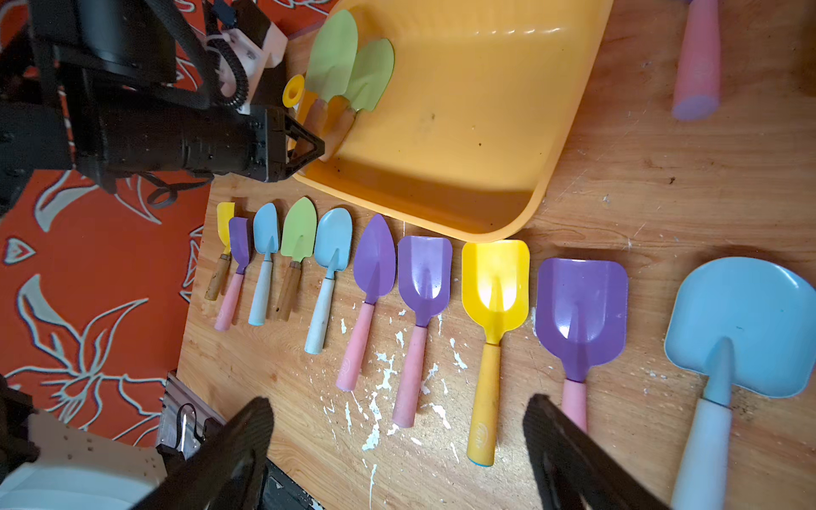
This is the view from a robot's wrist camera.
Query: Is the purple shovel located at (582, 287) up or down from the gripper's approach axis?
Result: Down.
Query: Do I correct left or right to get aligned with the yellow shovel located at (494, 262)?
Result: right
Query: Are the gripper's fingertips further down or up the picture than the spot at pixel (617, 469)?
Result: Up.
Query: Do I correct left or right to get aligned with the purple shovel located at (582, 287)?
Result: right
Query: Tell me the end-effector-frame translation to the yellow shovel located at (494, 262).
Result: 9.8cm to the right / 5.8cm down / 20.0cm forward.
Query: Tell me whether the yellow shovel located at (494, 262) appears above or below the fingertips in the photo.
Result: Above.
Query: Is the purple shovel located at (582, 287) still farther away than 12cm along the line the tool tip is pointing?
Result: Yes.
